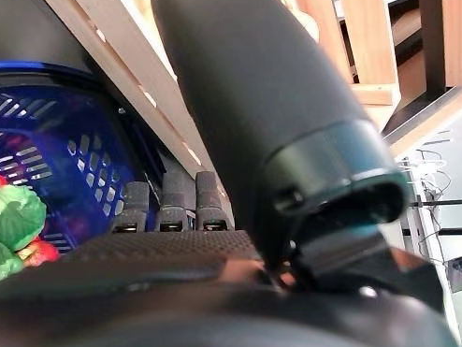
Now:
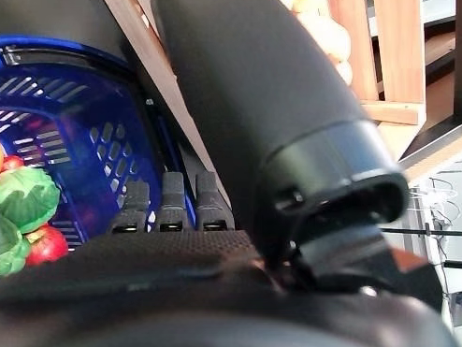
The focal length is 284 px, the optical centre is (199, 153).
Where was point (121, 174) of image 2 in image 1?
[103, 183]
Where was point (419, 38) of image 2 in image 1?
[385, 20]
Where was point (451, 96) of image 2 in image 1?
[422, 74]
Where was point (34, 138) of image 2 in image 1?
[14, 156]
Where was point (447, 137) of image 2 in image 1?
[423, 114]
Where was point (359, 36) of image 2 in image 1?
[327, 22]
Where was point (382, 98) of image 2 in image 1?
[357, 81]
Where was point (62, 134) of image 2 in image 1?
[40, 149]
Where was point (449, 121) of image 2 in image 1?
[423, 98]
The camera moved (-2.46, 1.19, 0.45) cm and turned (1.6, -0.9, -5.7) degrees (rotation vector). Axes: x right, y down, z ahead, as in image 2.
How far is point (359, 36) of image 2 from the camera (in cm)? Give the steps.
Same point in image 1: (327, 22)
Lens distortion: small
Corrected for the turn = (327, 22) rotated by (-1.6, 0.9, 5.7) degrees = (343, 44)
Disparity in x = 343 - 359 = -16 px
Pixels from centre = 343 - 199 = 144 px
Depth = (focal length * move right - pixels from centre * move ahead) / disparity = (284 * (-2.46) - 144 * 0.45) / (-16) = (-698.64 - 64.8) / (-16) = -763.44 / (-16) = 47.7 cm
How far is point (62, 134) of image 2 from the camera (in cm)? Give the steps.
Same point in image 1: (40, 149)
Lens distortion: small
Corrected for the turn = (40, 149) rotated by (-1.6, 0.9, 5.7) degrees = (47, 142)
Disparity in x = 47 - 62 = -15 px
Pixels from centre = 47 - 199 = -152 px
Depth = (focal length * move right - pixels from centre * move ahead) / disparity = (284 * (-2.46) - (-152) * 0.45) / (-15) = (-698.64 - (-68.4)) / (-15) = -630.24 / (-15) = 42.0 cm
